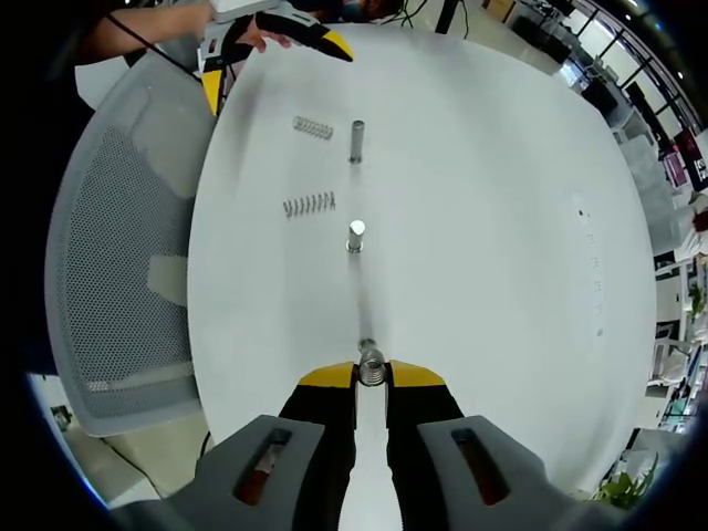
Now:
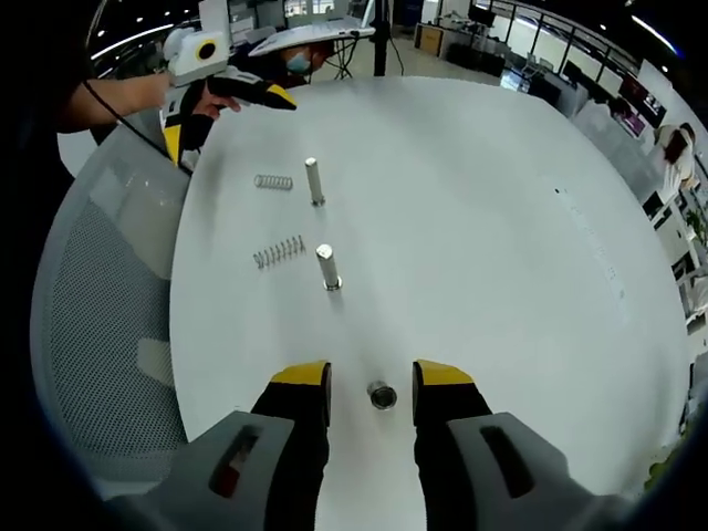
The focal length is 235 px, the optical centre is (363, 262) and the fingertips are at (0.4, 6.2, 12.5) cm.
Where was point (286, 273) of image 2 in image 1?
[311, 225]
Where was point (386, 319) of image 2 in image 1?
[393, 291]
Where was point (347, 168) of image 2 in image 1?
[392, 131]
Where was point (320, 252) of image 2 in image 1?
[353, 228]
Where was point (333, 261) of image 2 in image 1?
[362, 236]
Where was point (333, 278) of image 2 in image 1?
[357, 242]
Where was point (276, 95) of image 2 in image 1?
[332, 43]
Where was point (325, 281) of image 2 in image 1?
[348, 243]
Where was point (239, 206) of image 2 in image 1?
[273, 144]
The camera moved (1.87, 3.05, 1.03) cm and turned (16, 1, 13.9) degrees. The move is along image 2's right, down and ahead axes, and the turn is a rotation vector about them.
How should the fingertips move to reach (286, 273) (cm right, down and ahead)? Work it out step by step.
Match in image 1: (311, 225)
Lens distortion: small
Without the rotation = (311, 225) rotated by (-16, -1, -13.9) degrees = (307, 305)
Disparity in y = 305 - 273 = 32 px
Pixels from centre = 305 - 262 = 43 px
Depth = (focal length * move down - pixels from centre * move ahead) / disparity = (235 * 3.05 - 43 * 1.03) / 32 = (716.75 - 44.29) / 32 = 672.46 / 32 = 21.0 cm
Right of the camera ≈ -7.2 cm
Down from the camera ≈ 1.0 cm
From the fingertips = (right, down, depth) - fingertips = (-7.2, 1.0, 21.0) - (0.4, 6.2, 12.5) = (-7.6, -5.2, 8.5) cm
Would closing now pinch that exact spot? no
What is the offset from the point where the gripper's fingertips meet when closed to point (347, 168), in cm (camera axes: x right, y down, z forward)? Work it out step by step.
Match in image 1: (392, 131)
Lens distortion: too large to triangulate
Depth by eye ≈ 28.5 cm
Right of the camera ≈ -2.0 cm
Down from the camera ≈ -12.0 cm
From the fingertips = (right, down, depth) - fingertips = (-2.0, -12.0, 28.5) - (0.4, 6.2, 12.5) = (-2.4, -18.2, 16.0) cm
Would closing now pinch that exact spot? no
